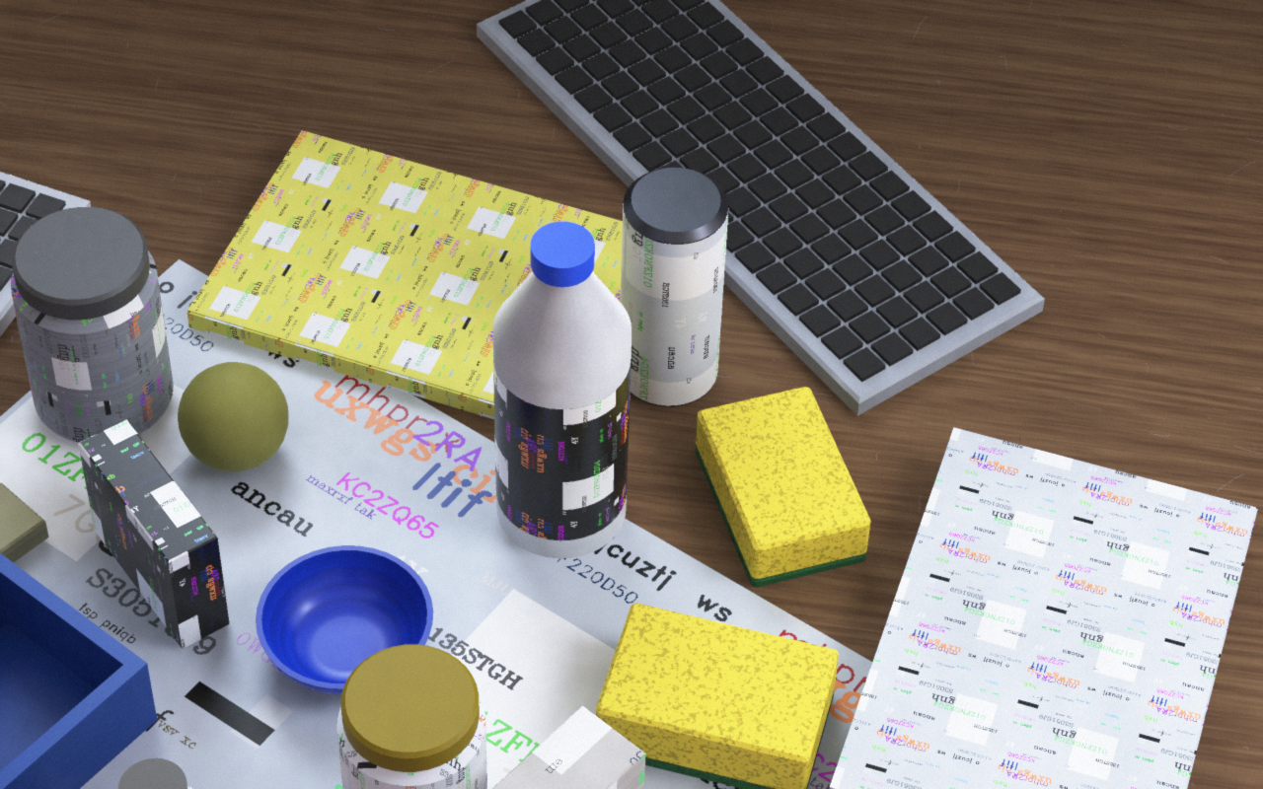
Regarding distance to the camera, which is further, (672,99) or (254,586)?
(672,99)

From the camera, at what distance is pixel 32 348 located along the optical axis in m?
1.52

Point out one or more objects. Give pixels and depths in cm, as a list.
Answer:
- box (155, 534): 143.7 cm
- book (384, 269): 163.1 cm

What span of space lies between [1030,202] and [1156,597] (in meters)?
0.31

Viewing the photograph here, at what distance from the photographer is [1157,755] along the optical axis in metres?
1.41

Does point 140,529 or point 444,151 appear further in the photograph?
point 444,151

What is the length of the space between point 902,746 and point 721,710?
8.7 cm

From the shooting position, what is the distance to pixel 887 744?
4.634ft

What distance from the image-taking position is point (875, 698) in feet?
4.69

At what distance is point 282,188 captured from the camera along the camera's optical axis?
1669 millimetres

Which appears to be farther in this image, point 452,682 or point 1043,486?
point 1043,486

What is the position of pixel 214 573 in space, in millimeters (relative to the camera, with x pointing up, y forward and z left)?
(-87, 1455, 202)

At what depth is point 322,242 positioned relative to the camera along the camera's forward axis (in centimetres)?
164.4

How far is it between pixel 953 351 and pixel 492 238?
260mm

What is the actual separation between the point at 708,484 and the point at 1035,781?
253mm

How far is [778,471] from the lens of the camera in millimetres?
1521

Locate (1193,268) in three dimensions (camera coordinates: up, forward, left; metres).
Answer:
(0.070, 1.664, -0.312)

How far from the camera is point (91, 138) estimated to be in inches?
67.40
